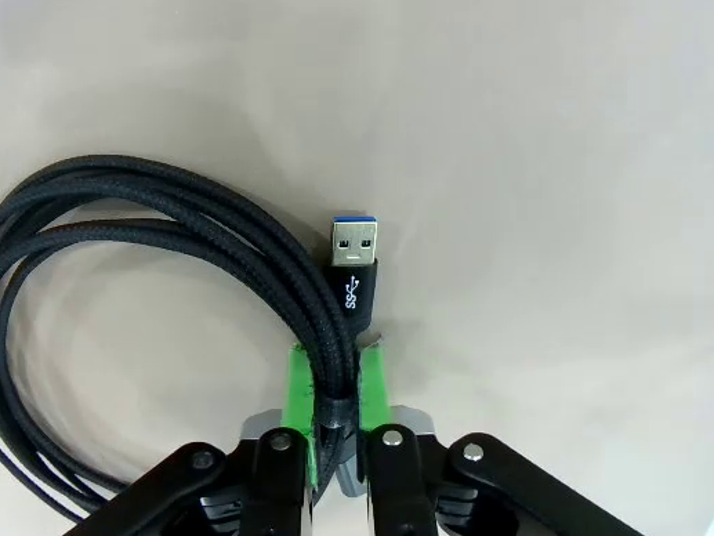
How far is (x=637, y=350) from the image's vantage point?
157 millimetres

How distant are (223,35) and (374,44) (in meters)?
0.039

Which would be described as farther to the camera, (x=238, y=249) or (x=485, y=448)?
(x=238, y=249)

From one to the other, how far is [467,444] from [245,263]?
0.070 meters

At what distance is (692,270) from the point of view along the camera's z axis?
14.5cm

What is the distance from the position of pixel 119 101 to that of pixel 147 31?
0.81 inches

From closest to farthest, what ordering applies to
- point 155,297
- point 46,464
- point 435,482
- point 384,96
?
point 435,482 < point 384,96 < point 155,297 < point 46,464

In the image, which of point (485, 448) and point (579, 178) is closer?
point (485, 448)

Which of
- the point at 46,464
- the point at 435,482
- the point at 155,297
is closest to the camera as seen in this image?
the point at 435,482

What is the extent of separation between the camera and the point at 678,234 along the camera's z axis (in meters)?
0.140

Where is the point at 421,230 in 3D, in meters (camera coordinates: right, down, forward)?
(0.018, -0.010, 0.137)

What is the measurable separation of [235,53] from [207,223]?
4.4 cm

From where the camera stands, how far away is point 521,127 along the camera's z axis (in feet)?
0.414

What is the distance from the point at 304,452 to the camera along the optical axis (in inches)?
3.96

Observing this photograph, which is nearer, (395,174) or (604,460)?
(395,174)

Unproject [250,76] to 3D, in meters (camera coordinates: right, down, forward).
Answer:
(-0.027, -0.049, 0.119)

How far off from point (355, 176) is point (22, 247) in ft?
0.326

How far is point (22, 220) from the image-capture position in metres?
0.126

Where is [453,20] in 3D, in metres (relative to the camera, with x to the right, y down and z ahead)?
(0.025, -0.062, 0.115)

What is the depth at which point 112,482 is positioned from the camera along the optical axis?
0.170m

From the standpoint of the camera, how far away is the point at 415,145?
0.128m

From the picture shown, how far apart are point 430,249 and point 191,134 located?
0.238 ft

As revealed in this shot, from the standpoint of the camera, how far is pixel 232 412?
162 millimetres
